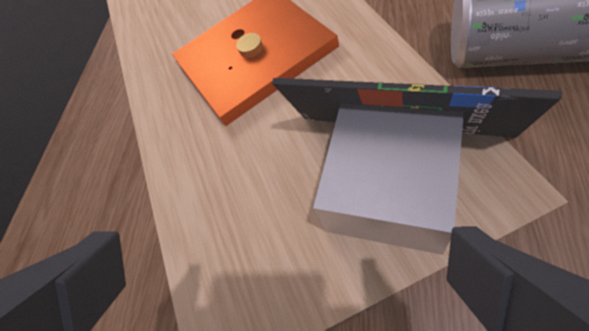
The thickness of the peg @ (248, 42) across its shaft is 2.6 cm.
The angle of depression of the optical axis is 58 deg.
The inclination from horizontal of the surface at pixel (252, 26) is 0 deg.
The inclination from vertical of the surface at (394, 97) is 18 deg.
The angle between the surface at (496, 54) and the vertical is 3 deg.
